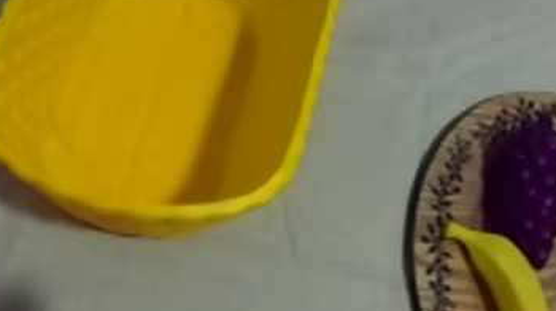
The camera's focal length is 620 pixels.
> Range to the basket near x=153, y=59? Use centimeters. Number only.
47
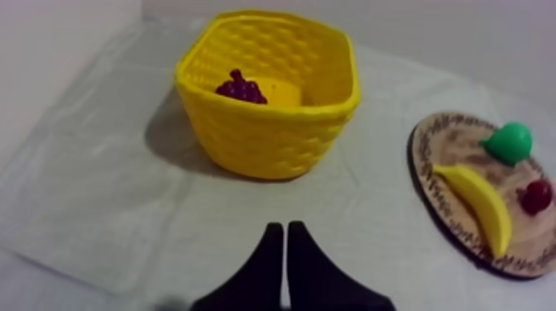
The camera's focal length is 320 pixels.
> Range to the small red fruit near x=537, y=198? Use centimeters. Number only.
36
